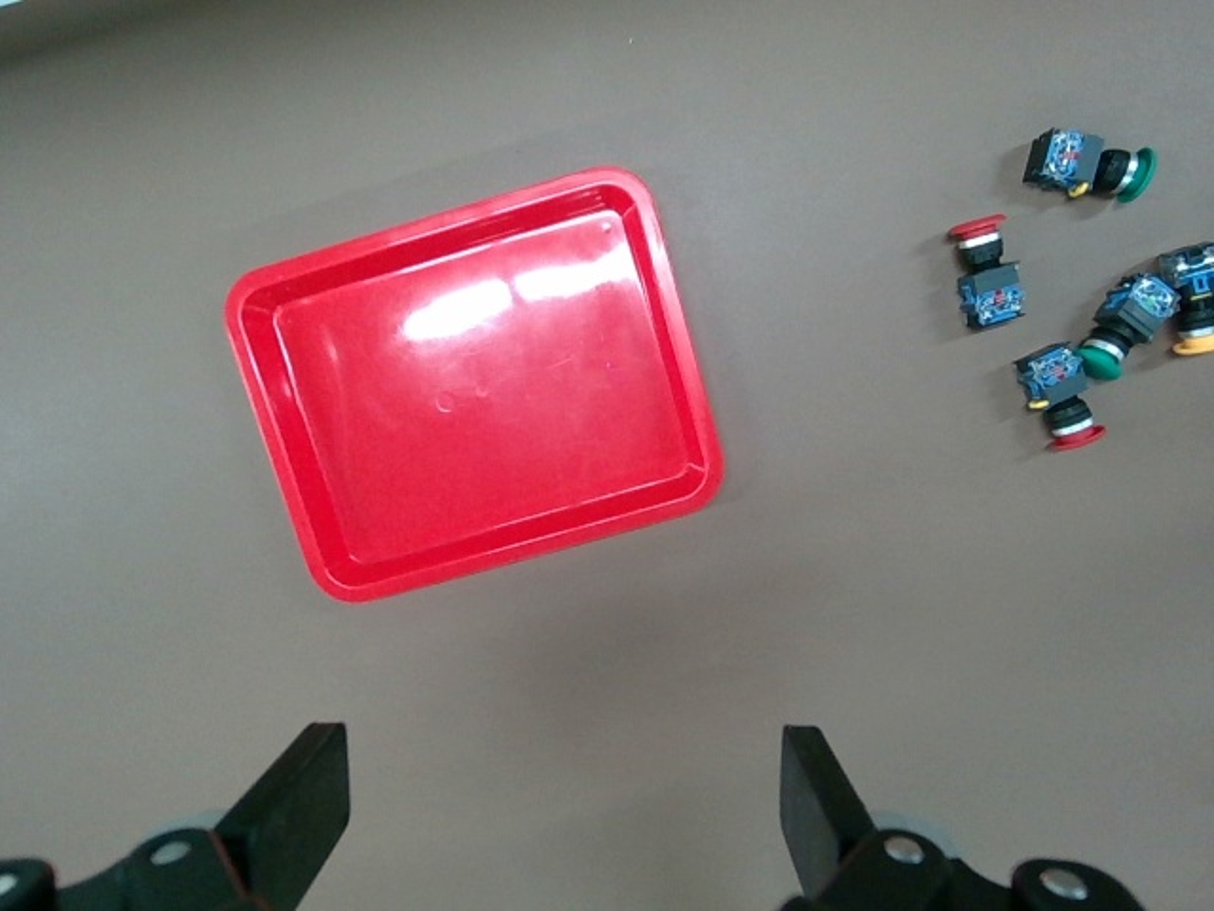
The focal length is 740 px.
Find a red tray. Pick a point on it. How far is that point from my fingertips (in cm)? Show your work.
Where the fingertips would meet: at (566, 741), depth ≈ 16.4 cm
Red tray: at (475, 384), depth ≈ 57.7 cm
Ahead = object depth - fingertip depth = 57.7 - 16.4 = 41.3 cm
Right of the fingertips ≈ -9.8 cm
Down from the fingertips ≈ -12.4 cm
Distance = √(ahead² + right² + down²) = √(41.3² + (-9.8)² + (-12.4)²) = 44.2 cm
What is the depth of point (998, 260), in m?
0.55
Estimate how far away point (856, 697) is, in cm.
60.8
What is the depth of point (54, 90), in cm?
55.2
